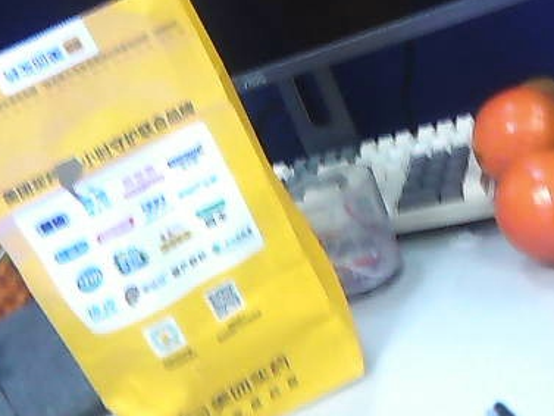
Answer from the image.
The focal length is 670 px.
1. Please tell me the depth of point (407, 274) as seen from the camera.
Approx. 54.2 cm.
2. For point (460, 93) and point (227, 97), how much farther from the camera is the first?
Approx. 29.4 cm.
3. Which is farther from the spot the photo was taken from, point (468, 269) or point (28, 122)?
Point (468, 269).
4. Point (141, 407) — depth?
Approx. 43.2 cm.
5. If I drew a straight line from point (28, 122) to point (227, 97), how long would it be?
Approx. 10.6 cm.
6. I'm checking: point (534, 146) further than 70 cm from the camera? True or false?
False.
